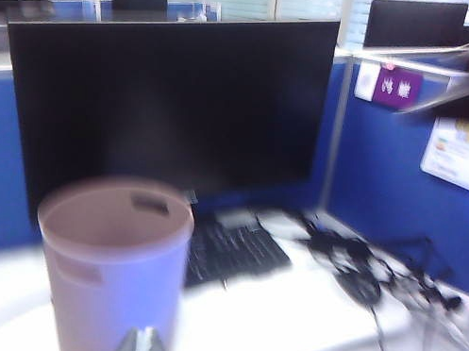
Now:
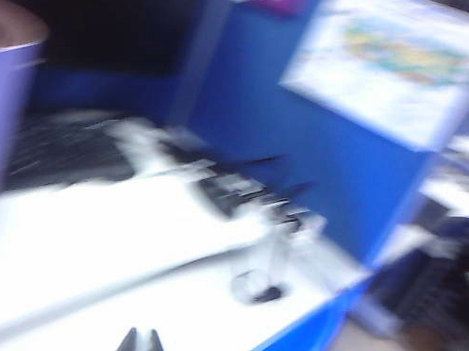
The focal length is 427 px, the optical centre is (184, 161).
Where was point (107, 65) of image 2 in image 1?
[253, 183]
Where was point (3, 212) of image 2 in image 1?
[189, 310]
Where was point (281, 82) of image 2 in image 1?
[424, 167]
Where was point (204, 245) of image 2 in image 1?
[349, 336]
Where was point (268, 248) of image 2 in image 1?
[422, 334]
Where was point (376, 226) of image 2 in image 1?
out of view
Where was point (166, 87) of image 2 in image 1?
[312, 176]
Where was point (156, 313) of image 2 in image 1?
out of view
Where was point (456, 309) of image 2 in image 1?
out of view
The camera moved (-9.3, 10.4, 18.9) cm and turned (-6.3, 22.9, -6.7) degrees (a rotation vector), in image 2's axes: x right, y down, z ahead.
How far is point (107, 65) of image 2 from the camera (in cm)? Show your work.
In image 1: (253, 183)
Lens distortion: small
With the camera's turn undone = (253, 183) rotated by (6.3, -22.9, 6.7) degrees = (80, 133)
Disparity in y = 133 − 65 = 68 px
Pixels from centre = 133 − 161 = -28 px
Depth = (focal length × move down − pixels from centre × move ahead) ÷ disparity = (427 × 10.4 − (-28) × 18.9) ÷ 68 = (4440.8 − (-529.2)) ÷ 68 = 4970 ÷ 68 = 73.1 cm
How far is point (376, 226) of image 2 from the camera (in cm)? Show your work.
In image 1: out of view, so can't triangulate
Depth ≈ 79.1 cm
